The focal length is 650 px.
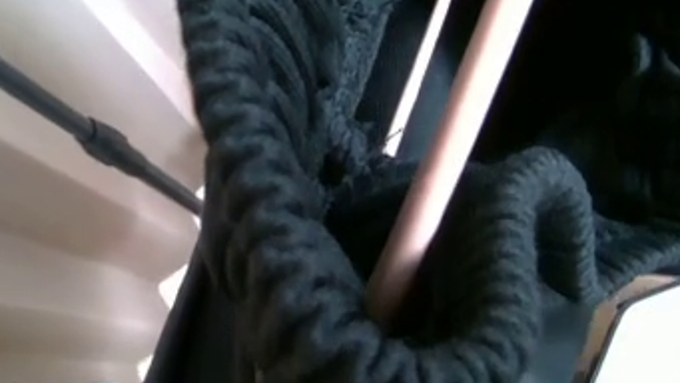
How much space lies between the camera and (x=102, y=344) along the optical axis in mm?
1092

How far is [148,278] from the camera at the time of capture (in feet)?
4.119

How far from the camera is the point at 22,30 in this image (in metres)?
0.791

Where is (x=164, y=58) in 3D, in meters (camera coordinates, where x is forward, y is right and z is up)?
(1.091, -0.297, 0.223)

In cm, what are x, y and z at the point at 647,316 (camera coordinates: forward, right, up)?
(98.3, 43.0, -17.9)

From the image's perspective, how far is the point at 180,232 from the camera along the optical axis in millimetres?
1310

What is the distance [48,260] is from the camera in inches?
37.20

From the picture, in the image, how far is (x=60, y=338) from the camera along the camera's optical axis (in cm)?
96.5

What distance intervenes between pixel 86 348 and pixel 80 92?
42.6 cm

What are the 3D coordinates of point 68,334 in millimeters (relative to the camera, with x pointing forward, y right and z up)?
(985, -432, -226)

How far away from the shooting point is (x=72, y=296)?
100.0 centimetres

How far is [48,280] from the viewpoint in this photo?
3.087 feet

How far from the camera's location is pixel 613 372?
977 mm
